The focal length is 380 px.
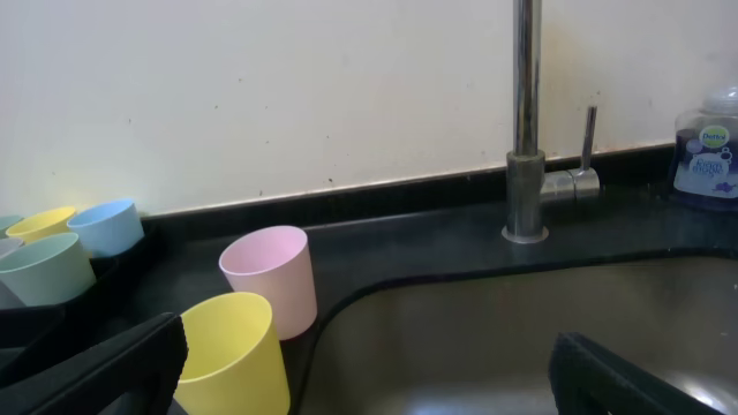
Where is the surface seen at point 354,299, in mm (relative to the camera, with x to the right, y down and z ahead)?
(-12, 85, 367)

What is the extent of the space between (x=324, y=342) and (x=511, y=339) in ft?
0.62

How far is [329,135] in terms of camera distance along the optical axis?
470 millimetres

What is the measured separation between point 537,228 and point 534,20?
19.8 cm

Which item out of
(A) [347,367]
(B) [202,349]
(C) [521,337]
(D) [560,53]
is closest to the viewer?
(B) [202,349]

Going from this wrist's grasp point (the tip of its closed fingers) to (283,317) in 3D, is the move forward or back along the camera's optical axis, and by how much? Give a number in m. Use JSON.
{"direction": "forward", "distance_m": 0.218}

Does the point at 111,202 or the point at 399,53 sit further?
the point at 111,202

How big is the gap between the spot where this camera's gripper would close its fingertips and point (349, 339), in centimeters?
27.7

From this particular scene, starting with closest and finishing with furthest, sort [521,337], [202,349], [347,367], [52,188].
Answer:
1. [202,349]
2. [347,367]
3. [521,337]
4. [52,188]

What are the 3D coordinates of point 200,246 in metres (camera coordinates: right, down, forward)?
(-0.231, 0.048, 0.521)

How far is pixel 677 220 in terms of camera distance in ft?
1.27

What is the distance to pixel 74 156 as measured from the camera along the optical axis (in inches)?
20.08

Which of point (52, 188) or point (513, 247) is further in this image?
point (52, 188)

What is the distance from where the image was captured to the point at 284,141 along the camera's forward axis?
1.566 ft

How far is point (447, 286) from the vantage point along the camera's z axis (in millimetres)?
369

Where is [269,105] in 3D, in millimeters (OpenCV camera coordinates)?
(-119, -129, 460)

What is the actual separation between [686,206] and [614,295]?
14.6 centimetres

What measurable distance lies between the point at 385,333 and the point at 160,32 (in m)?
0.42

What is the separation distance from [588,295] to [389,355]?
0.20 meters

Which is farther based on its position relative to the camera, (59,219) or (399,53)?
(59,219)

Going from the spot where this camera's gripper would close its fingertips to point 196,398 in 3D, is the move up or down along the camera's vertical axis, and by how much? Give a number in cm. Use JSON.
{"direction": "down", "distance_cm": 7.1}

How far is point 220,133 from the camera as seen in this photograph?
0.48m

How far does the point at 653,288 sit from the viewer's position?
360 mm

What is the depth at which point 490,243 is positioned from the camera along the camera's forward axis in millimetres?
403

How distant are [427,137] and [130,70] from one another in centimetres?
36.9

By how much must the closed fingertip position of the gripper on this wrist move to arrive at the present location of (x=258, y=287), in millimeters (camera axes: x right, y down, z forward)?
(-85, 25, 199)

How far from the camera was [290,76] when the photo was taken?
1.456 feet
